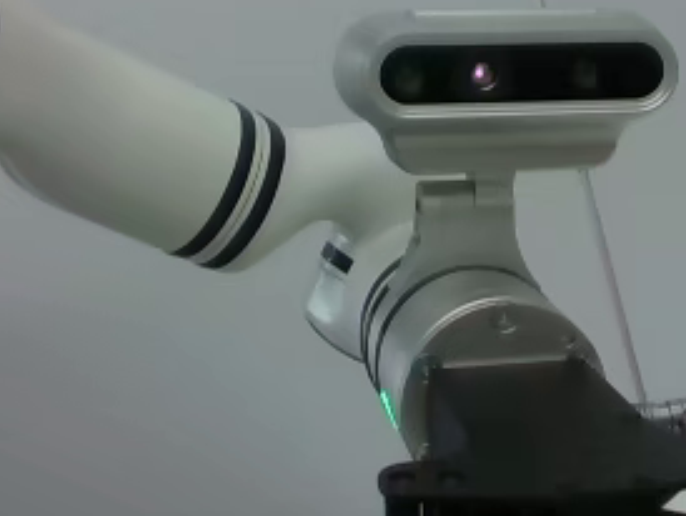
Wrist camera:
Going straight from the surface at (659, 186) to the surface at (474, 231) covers 0.397 meters.
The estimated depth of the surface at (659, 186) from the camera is 0.844 meters.
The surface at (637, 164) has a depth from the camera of 0.843 meters.
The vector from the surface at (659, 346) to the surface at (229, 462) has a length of 0.251 meters.
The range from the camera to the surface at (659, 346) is 0.854 meters.
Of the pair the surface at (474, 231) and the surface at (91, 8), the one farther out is the surface at (91, 8).
